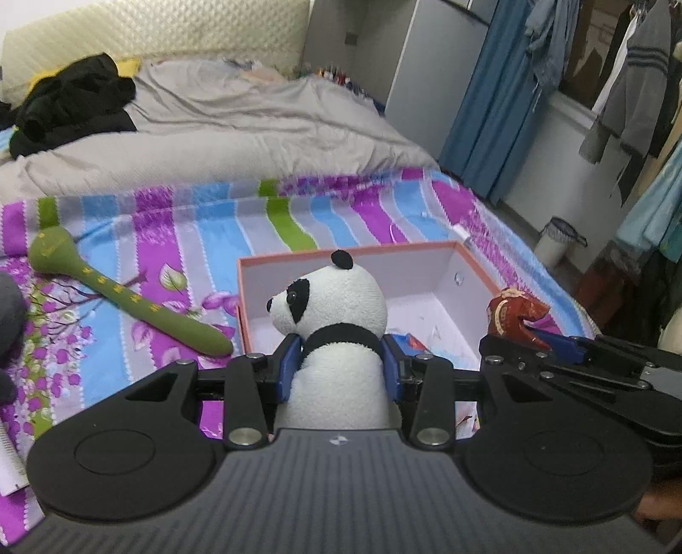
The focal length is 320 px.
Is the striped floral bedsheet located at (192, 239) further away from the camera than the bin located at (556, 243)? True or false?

false

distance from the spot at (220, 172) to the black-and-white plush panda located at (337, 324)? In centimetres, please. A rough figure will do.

Straight line: 56cm.

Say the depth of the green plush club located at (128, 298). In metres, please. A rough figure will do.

0.39m or so.

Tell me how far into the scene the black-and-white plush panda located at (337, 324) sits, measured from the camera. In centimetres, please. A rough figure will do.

That's 14cm.

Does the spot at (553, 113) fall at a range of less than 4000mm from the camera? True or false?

true

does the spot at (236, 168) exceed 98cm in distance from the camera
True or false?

false

